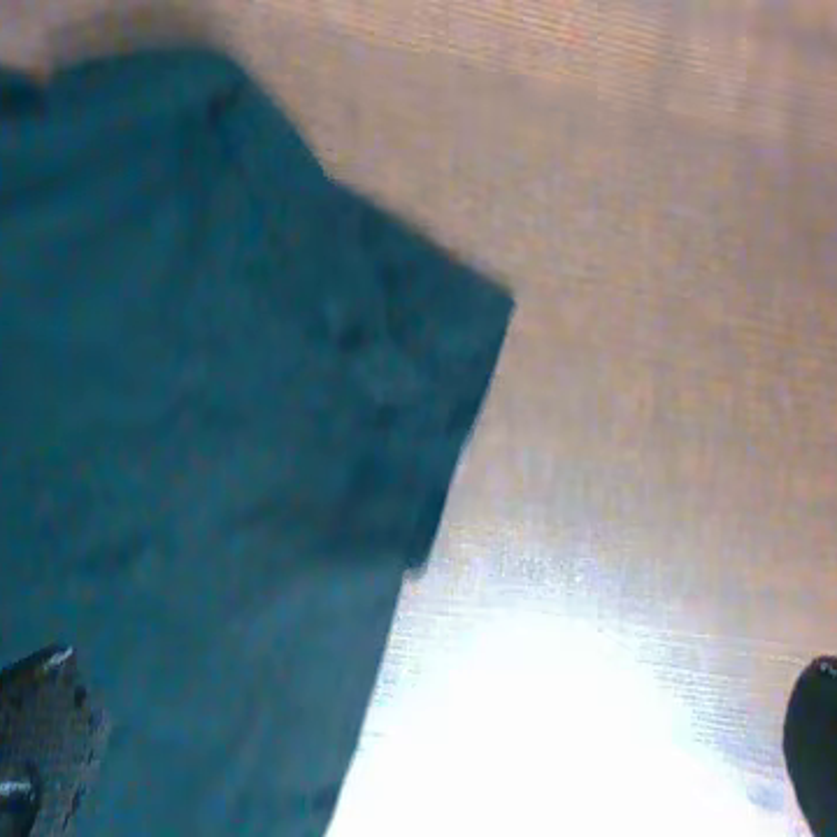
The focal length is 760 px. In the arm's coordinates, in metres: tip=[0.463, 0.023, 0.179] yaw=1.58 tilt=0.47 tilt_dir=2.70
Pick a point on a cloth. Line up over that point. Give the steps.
Cloth: pixel (101, 363)
Going straight down, the gripper lands at: (336, 505)
Gap right in the image ≈ -0.081 m
Gap up in the image ≈ 0.051 m
Image right, in the arm's axes = (cos(yaw), sin(yaw)) = (cos(1.58), sin(1.58)) = (-0.009, 1.000)
Image up, in the arm's axes = (-sin(yaw), cos(yaw)) = (-1.000, -0.009)
Move = gap right × image right + gap up × image up = -0.081 × (-0.009, 1.000) + 0.051 × (-1.000, -0.009) = (-0.050, -0.081) m
New position = tip + move = (0.463, 0.023) + (-0.050, -0.081) = (0.413, -0.058) m
Distance to move = √((-0.050)² + (-0.081)²) = 0.095 m
Lined up before the move (within 0.02 m)? 0.095 ≥ 0.02, so no
